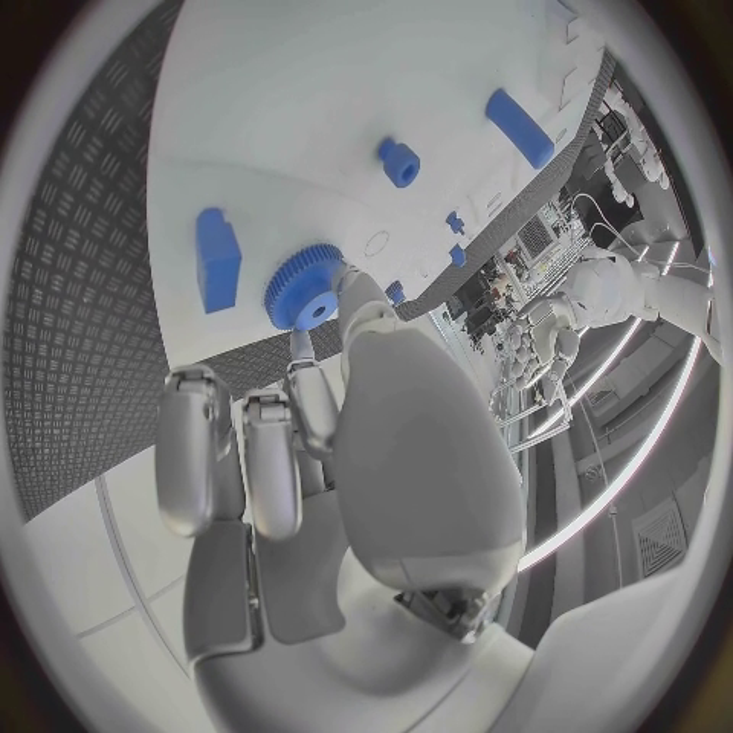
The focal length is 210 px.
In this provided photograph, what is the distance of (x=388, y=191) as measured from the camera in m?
0.10

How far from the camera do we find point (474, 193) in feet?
0.52

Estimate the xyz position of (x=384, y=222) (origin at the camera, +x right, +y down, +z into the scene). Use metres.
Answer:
(0.016, -0.078, 0.126)

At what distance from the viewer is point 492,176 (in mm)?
142

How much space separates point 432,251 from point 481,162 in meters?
0.11

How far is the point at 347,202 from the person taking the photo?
9.3 cm

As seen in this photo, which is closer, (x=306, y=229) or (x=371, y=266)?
(x=306, y=229)

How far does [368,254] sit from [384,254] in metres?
0.02

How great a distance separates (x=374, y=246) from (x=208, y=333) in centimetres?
12.4

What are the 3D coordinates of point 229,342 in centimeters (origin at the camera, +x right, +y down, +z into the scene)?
(-8.6, -1.3, 12.1)

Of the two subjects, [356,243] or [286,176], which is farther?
[356,243]

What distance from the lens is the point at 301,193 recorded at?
0.236 ft

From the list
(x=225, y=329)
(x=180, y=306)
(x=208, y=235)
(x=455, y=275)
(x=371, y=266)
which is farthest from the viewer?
(x=455, y=275)

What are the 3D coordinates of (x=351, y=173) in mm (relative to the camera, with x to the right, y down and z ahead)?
(-3, -69, 77)

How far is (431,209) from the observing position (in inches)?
5.82

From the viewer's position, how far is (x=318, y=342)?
0.842 ft

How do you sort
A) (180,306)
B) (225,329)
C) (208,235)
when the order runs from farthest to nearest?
(225,329)
(180,306)
(208,235)

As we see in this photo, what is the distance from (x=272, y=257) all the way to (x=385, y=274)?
13.1cm

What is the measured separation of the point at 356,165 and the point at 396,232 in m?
0.08

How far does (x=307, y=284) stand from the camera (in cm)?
11.2

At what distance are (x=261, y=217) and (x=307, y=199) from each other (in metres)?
0.02

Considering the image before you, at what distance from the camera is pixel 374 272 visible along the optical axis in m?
0.18
